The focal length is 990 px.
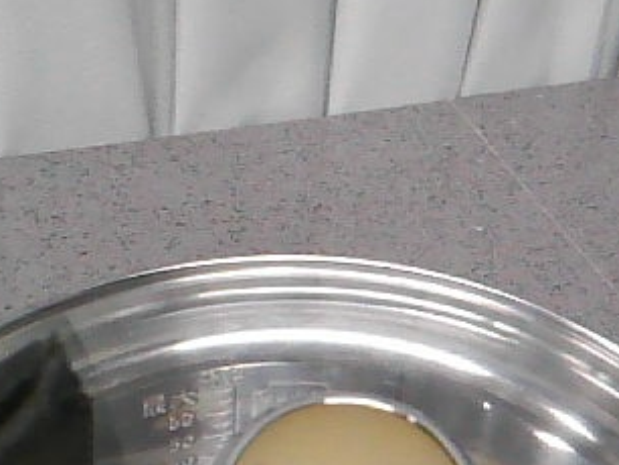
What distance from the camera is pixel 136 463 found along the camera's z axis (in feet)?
0.887

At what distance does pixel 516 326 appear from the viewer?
0.868 ft

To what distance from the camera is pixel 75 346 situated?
0.262 meters

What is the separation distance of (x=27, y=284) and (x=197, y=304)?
221mm

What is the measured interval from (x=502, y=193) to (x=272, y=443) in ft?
1.350

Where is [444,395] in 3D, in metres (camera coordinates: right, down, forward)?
(0.037, 0.045, 0.271)

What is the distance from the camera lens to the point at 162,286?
0.275 m

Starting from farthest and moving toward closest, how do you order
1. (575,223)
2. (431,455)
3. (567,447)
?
(575,223), (567,447), (431,455)

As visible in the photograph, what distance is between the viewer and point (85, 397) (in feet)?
0.356

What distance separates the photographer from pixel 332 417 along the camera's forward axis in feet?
0.555

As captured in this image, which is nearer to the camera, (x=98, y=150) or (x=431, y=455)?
(x=431, y=455)

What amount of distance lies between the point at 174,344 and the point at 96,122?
1.007ft

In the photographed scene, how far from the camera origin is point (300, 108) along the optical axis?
0.601 meters

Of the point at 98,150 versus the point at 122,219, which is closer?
the point at 122,219

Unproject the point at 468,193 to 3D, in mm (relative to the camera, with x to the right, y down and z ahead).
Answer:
(89, -22, 553)

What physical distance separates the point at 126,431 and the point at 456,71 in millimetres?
411

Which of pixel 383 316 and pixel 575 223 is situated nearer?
pixel 383 316

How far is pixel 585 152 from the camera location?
1.946 feet

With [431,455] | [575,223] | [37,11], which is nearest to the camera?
[431,455]

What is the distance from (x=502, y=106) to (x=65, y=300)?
416 mm

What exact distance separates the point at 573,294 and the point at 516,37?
20.3 centimetres

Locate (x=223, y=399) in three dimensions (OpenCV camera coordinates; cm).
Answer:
(-2.3, 4.5, 27.5)

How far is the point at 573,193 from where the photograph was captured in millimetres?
560
